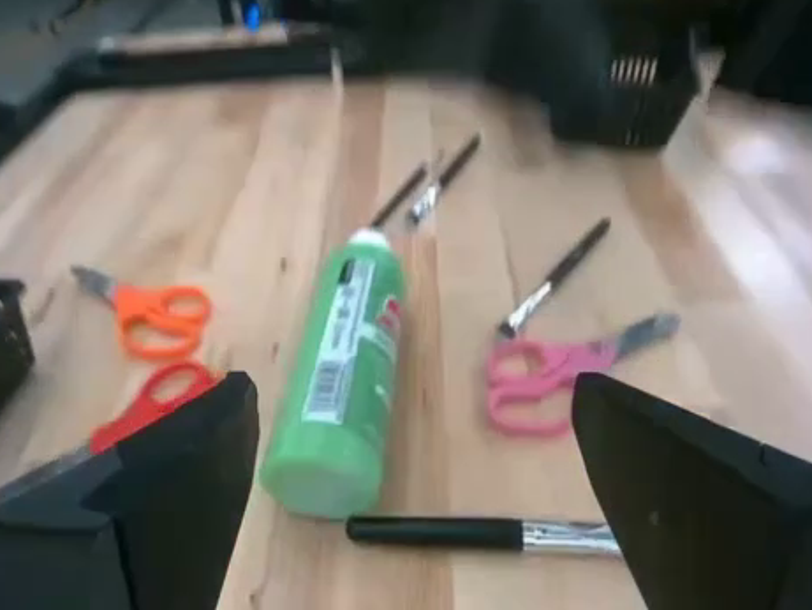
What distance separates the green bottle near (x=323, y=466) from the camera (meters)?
0.214 m
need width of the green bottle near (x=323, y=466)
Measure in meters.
0.045 m
